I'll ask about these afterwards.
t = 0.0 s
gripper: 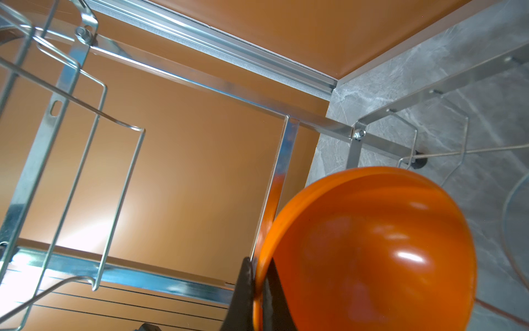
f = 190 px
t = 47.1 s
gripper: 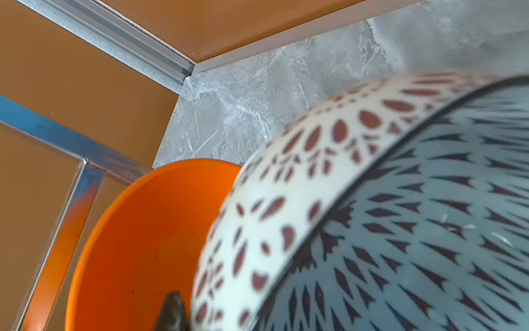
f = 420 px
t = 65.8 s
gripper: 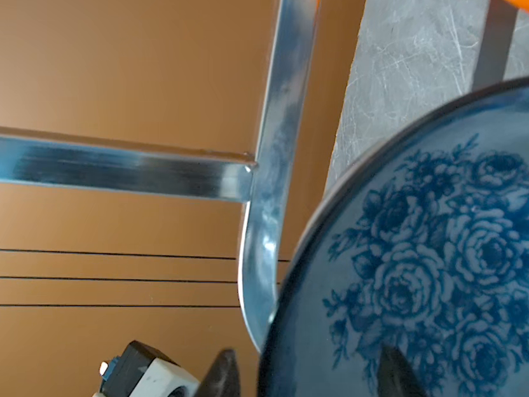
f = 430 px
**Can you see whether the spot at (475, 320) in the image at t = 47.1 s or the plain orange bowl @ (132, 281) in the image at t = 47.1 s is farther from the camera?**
plain orange bowl @ (132, 281) in the image at t = 47.1 s

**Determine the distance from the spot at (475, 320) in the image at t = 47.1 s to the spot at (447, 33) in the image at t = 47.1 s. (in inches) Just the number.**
6.9

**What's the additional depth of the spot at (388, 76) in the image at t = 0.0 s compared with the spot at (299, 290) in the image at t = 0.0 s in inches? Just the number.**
6.6

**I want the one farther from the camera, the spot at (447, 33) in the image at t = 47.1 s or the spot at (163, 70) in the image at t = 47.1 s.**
spot at (163, 70) in the image at t = 47.1 s

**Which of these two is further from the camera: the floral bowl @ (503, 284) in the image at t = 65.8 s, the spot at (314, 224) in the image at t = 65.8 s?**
floral bowl @ (503, 284) in the image at t = 65.8 s

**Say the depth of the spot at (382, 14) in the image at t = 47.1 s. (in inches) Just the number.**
12.0

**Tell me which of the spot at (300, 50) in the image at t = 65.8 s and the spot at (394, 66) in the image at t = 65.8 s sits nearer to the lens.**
spot at (300, 50) in the image at t = 65.8 s

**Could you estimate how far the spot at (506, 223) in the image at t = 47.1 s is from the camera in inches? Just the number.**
5.1

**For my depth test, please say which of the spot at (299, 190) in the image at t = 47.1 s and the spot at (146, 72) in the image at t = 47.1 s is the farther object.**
spot at (146, 72) in the image at t = 47.1 s

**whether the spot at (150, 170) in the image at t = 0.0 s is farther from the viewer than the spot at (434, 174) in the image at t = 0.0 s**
yes

